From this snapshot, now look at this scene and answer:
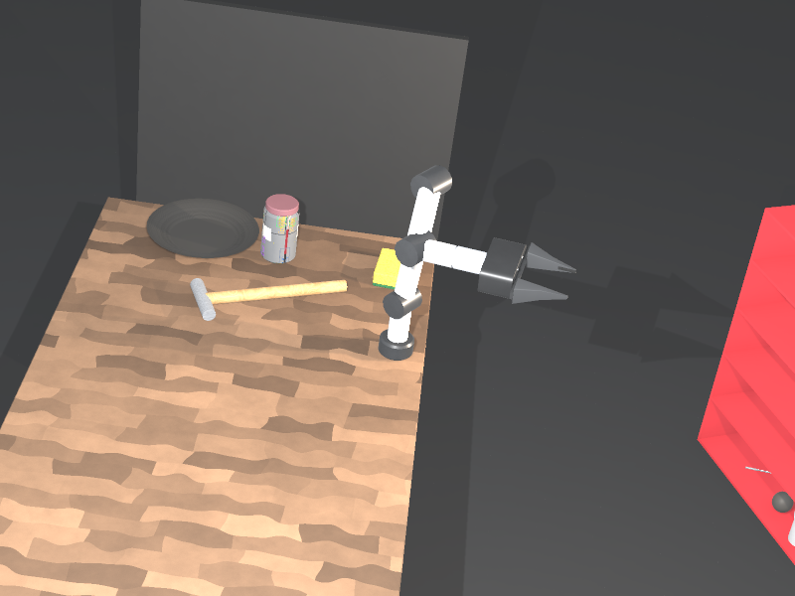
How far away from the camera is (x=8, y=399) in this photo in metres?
4.161

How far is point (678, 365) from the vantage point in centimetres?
466.3

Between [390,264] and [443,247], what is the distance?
1.718ft

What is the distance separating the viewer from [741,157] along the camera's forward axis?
5.842 metres

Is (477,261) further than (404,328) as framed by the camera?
No

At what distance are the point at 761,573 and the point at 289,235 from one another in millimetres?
1636

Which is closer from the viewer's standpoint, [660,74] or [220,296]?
[220,296]

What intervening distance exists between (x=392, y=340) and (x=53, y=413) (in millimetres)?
656

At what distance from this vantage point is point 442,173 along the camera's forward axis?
274.0 centimetres

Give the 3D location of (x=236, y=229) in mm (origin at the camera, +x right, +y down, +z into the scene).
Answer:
(-345, -145, 3264)

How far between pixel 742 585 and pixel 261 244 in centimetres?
160.3

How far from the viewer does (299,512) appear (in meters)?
2.573

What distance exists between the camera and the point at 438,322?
4702mm

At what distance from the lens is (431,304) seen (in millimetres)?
4778

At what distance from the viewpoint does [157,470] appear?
2618 mm

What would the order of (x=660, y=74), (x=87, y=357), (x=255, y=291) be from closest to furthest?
(x=87, y=357) → (x=255, y=291) → (x=660, y=74)

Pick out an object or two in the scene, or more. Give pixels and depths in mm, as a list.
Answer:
- hammer (258, 293): 3052 mm
- plate (203, 227): 3259 mm

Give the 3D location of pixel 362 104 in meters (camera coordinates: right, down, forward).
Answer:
(-0.082, -0.448, 3.542)
